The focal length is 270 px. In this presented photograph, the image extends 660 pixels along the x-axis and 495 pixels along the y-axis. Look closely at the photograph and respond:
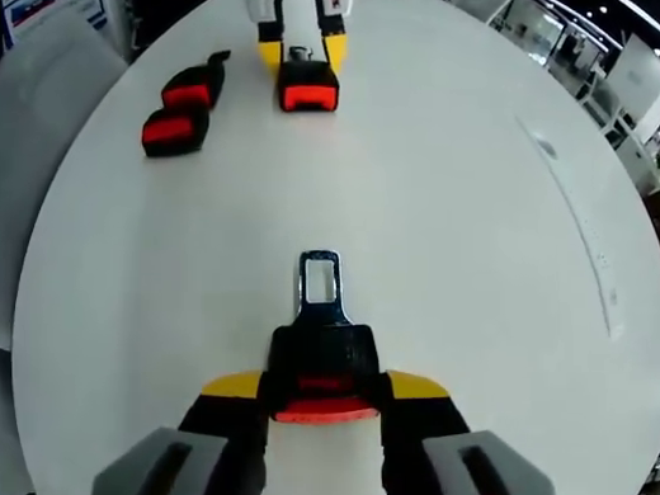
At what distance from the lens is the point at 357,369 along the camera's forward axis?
4.25 inches

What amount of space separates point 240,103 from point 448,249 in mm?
217

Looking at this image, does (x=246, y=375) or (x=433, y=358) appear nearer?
(x=246, y=375)

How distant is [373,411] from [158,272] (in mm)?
143

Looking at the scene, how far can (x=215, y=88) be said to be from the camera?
198 mm

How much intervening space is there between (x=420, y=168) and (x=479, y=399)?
171 millimetres

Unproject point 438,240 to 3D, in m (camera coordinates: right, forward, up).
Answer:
(0.073, 0.170, 0.005)

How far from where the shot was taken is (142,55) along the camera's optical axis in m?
0.290

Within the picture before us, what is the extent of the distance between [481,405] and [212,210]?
0.213 m

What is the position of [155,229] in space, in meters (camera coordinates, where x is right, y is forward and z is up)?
(-0.116, 0.152, 0.013)

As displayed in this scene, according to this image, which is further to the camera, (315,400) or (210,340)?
(210,340)

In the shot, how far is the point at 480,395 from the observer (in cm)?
12.7

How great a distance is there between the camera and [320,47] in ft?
0.951

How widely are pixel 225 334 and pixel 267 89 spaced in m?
0.227

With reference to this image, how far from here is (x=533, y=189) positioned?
0.702ft

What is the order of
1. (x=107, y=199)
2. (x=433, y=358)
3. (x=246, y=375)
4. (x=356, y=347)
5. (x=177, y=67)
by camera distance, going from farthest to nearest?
(x=177, y=67) > (x=107, y=199) > (x=433, y=358) > (x=356, y=347) > (x=246, y=375)

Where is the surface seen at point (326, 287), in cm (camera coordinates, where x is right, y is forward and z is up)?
(-0.2, 14.8, -2.2)

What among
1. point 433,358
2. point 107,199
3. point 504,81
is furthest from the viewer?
point 504,81

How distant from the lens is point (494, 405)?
0.409 ft

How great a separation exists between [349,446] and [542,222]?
24.5 centimetres

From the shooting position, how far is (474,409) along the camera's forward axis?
0.405 feet

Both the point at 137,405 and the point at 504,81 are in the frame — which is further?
the point at 504,81

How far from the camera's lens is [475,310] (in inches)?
5.96
